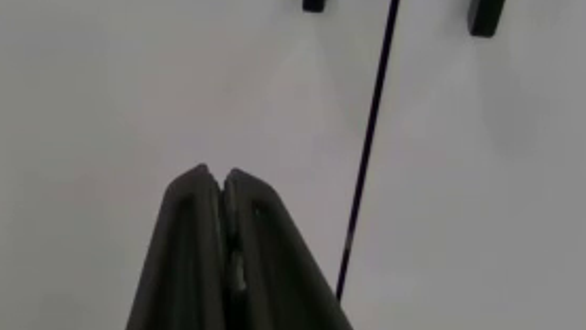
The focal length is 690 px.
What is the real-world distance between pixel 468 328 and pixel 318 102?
0.187m

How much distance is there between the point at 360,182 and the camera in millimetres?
400

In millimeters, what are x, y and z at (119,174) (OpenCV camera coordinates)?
(-112, 7, 437)

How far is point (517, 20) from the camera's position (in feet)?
1.081

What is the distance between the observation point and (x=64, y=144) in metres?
0.427

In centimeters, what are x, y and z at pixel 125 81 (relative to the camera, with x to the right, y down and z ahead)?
(-9.7, -4.8, 39.3)

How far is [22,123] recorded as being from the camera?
0.421m

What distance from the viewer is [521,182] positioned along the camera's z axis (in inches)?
15.07

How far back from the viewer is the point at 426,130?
14.69 inches

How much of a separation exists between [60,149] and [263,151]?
0.135 m

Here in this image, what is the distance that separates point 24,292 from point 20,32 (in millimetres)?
235

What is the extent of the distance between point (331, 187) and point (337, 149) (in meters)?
0.027

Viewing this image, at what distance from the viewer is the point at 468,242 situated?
412 mm

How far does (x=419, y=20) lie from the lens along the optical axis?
1.111 ft

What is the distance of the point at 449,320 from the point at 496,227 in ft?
0.268

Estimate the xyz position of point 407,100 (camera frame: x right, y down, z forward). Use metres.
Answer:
(0.056, -0.031, 0.364)

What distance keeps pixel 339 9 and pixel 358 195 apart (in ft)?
0.369

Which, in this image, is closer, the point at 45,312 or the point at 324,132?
the point at 324,132

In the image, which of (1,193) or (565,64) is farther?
(1,193)

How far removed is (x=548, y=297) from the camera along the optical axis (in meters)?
0.425
